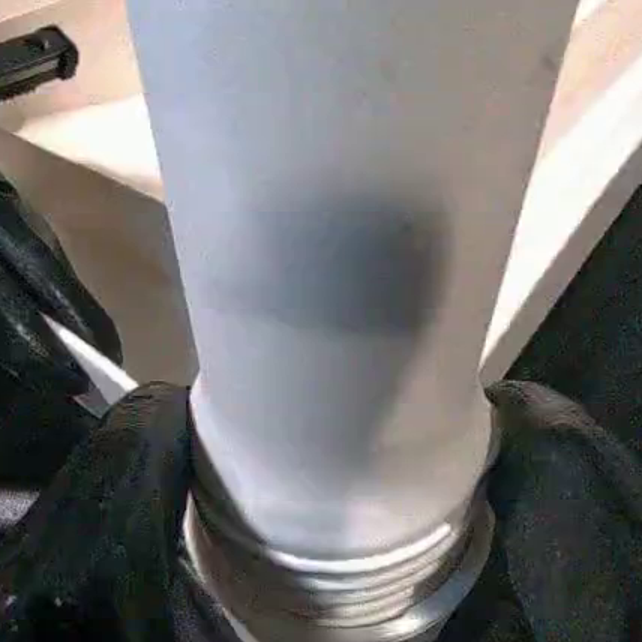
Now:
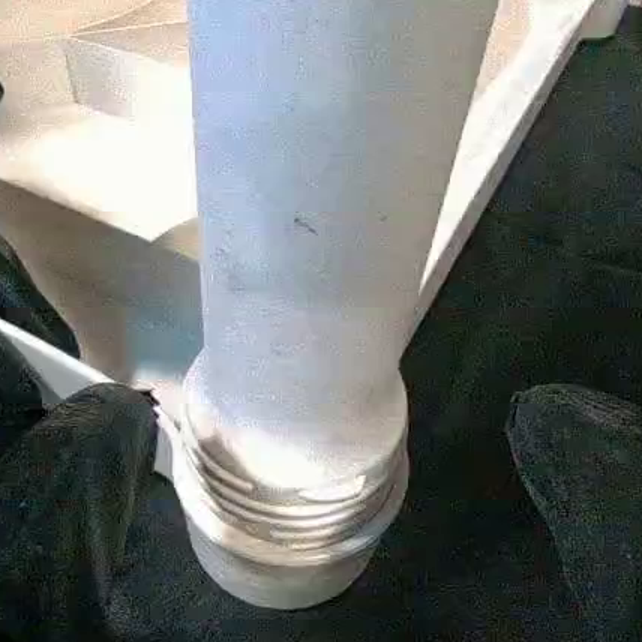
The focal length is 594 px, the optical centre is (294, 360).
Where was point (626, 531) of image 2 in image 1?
on the gripper
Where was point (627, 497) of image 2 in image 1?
on the gripper
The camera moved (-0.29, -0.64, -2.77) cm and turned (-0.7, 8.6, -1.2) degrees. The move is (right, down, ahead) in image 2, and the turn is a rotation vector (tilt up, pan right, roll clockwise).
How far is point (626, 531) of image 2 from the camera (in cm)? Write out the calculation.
Same point in image 1: it moves with the camera, so can't triangulate
Depth ≈ 7.1 cm
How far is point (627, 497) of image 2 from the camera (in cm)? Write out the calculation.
Same point in image 1: it moves with the camera, so can't triangulate
Depth ≈ 7.1 cm
